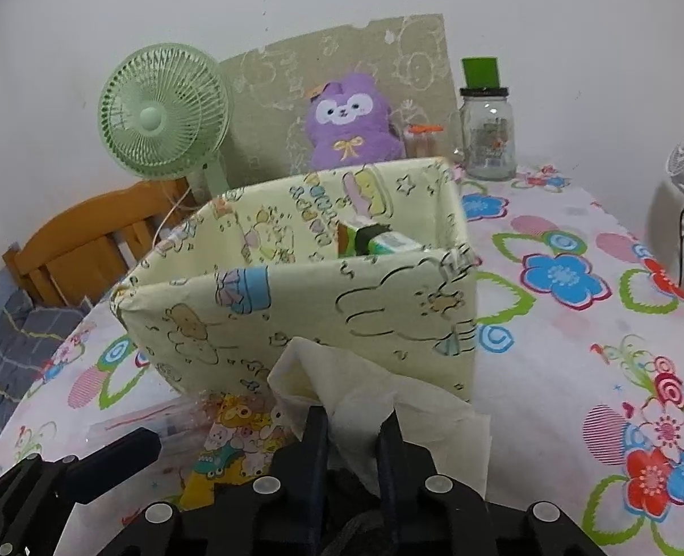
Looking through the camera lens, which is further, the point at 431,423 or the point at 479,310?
the point at 479,310

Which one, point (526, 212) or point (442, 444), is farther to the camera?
point (526, 212)

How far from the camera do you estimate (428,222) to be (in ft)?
0.86

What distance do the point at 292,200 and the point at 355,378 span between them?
188 mm

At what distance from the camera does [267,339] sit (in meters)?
0.16

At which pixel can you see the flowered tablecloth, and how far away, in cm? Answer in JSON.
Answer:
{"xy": [608, 338], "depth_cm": 18.3}

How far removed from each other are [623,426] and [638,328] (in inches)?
3.57

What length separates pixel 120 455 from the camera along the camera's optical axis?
119 millimetres

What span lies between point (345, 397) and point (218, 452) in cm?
8.7

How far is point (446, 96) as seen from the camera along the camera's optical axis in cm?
53.6

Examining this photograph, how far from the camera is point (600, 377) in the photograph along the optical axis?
0.16m

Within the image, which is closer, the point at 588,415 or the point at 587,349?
the point at 588,415

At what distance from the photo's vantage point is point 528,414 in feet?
0.52

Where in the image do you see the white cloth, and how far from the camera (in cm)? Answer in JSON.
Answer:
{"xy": [353, 378], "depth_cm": 12.4}

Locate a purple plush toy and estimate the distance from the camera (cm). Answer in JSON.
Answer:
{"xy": [350, 122], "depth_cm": 48.9}

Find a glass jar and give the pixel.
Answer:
(488, 132)

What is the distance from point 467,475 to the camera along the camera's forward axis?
0.11 metres

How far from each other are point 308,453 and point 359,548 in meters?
0.04

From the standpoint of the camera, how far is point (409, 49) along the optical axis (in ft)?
1.65

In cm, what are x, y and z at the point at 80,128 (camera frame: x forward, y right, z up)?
(62.4, -63.2, 39.6)

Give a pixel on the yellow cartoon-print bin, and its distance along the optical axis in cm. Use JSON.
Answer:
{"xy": [307, 303], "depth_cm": 14.4}

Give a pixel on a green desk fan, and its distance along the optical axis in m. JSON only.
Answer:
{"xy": [162, 116], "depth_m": 0.398}

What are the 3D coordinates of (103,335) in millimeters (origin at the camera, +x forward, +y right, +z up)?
(345, -288, -57)
